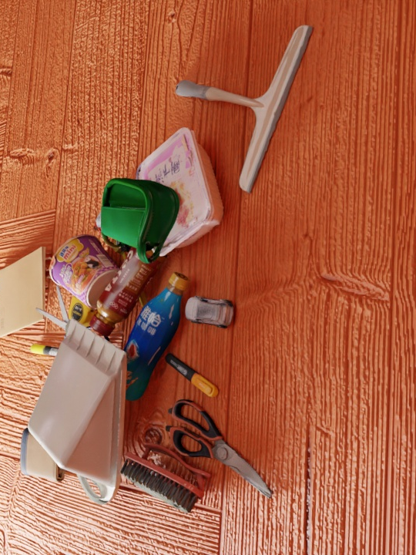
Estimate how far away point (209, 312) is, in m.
1.03
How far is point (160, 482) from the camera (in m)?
1.01
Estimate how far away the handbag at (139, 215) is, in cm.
109.4
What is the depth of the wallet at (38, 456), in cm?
132.2
